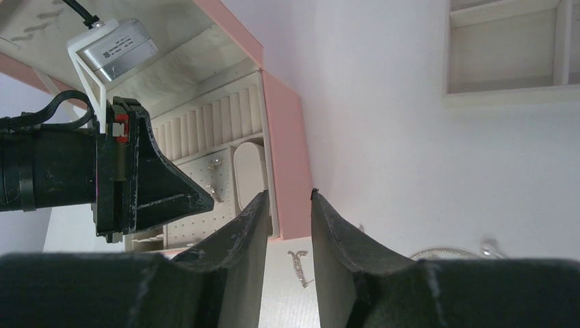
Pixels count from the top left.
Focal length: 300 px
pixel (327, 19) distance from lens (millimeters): 364
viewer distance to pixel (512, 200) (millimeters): 246
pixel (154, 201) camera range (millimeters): 242
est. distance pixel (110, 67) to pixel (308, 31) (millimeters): 257
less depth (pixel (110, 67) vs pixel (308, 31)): pixel (110, 67)
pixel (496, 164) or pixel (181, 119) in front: pixel (496, 164)
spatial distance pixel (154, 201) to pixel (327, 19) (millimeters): 289
